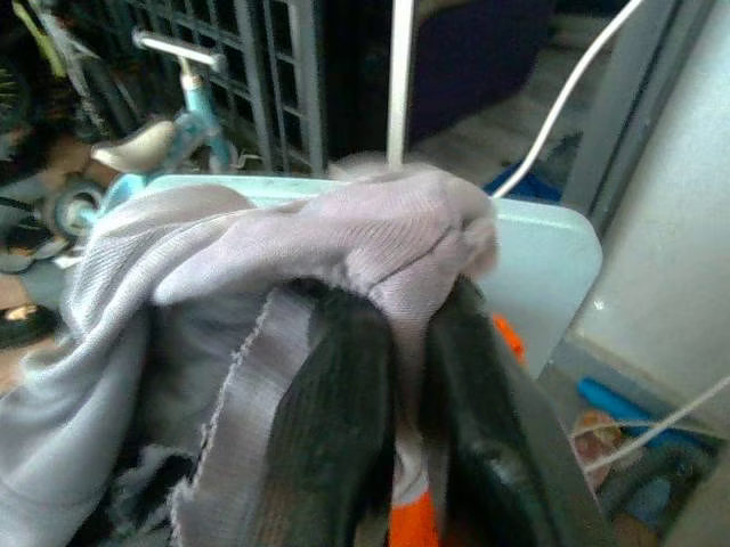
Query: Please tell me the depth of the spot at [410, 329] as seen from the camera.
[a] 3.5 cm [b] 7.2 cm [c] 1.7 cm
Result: [b] 7.2 cm
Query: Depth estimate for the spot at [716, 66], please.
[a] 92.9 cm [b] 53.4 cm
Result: [b] 53.4 cm
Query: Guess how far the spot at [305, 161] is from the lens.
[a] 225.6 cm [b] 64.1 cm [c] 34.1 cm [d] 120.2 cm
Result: [d] 120.2 cm
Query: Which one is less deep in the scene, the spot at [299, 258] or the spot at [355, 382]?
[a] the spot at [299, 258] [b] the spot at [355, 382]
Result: [b] the spot at [355, 382]
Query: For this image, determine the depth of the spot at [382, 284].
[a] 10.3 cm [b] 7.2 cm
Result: [b] 7.2 cm
